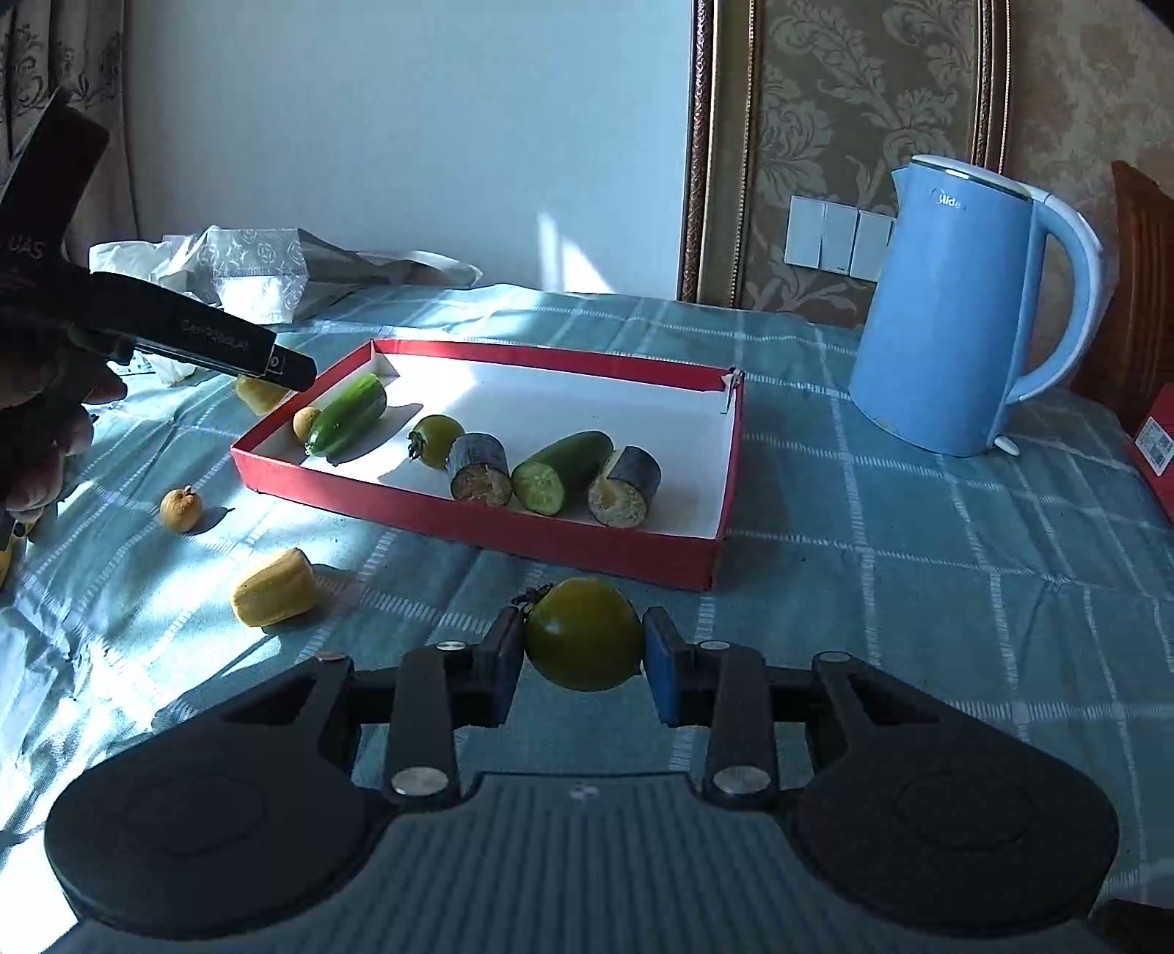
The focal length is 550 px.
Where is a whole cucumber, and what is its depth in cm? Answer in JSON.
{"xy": [360, 405], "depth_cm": 36.2}
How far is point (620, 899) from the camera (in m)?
0.04
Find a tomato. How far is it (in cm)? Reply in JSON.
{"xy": [585, 634], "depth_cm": 12.9}
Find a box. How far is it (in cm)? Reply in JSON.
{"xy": [511, 392], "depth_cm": 42.2}
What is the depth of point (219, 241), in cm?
53.1
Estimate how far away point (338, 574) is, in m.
0.28
